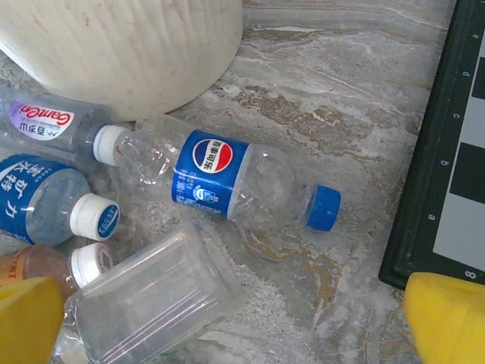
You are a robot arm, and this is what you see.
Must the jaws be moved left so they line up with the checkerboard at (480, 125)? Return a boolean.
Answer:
false
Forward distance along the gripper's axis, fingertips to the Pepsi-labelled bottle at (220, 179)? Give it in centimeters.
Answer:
13.1 cm along the approach axis.
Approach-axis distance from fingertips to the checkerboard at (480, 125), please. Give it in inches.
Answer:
It's 6.0 in.
